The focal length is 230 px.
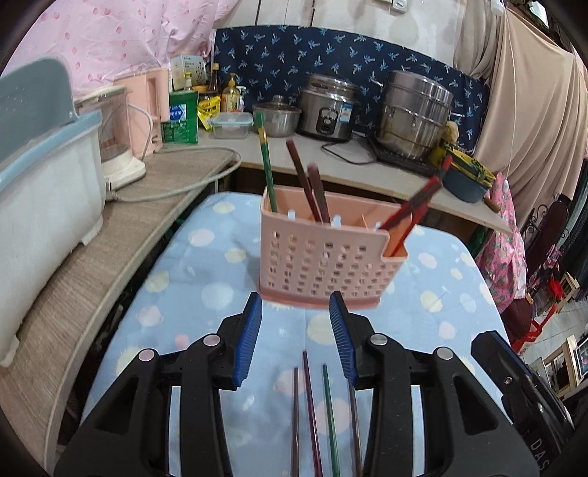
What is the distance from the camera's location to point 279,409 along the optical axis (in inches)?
7.76

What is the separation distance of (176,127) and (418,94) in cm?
78.4

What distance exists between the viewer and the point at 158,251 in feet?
1.153

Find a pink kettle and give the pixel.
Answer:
[148,106]

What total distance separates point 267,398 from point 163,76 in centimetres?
66.8

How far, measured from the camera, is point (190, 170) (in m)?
0.450

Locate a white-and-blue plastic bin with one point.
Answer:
(44, 176)

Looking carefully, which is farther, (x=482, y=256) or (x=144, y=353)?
(x=482, y=256)

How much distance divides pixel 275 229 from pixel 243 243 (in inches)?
6.92

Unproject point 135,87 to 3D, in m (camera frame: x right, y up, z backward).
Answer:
(-0.391, 0.368, -0.354)

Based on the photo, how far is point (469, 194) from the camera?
639 mm

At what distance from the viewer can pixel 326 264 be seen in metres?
0.258

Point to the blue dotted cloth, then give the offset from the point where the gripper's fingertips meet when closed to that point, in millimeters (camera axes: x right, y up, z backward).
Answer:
(205,293), offset (-128, -45, -170)

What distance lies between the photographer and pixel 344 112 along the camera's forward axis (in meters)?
0.743

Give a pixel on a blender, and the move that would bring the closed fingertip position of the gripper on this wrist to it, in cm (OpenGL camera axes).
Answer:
(117,146), offset (-43.1, 25.7, -26.0)

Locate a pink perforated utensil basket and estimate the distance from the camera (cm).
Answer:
(323,253), 24.4 cm

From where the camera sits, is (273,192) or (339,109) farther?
(339,109)

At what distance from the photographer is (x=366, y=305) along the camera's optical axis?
317 mm

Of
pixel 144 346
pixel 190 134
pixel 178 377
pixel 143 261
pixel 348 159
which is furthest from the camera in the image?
pixel 348 159

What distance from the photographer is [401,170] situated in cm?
74.5

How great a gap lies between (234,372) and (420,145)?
86.9cm

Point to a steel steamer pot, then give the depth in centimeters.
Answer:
(415, 113), 60.1 centimeters

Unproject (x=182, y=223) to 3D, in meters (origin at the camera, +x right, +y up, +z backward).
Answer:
(-0.229, 0.030, -0.419)
